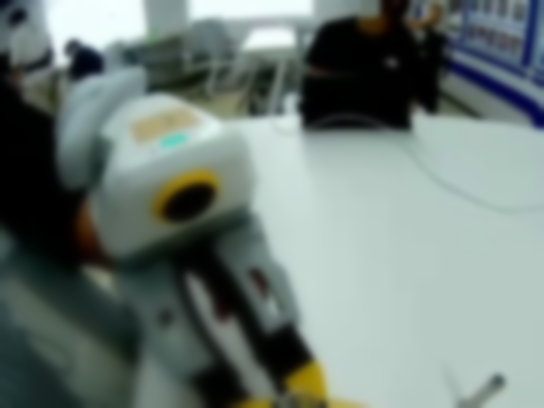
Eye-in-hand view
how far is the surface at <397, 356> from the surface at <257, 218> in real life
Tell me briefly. Best guess: 171 mm.
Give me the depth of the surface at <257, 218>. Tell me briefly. 174 mm or so.
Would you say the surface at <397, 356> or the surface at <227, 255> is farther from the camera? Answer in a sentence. I'd go with the surface at <397, 356>.
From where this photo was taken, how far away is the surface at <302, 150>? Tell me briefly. About 546 mm from the camera.
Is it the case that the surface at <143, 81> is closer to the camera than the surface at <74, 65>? yep
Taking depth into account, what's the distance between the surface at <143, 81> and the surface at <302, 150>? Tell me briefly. Looks like 432 mm.
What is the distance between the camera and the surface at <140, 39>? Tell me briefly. Estimated at 3848 mm.
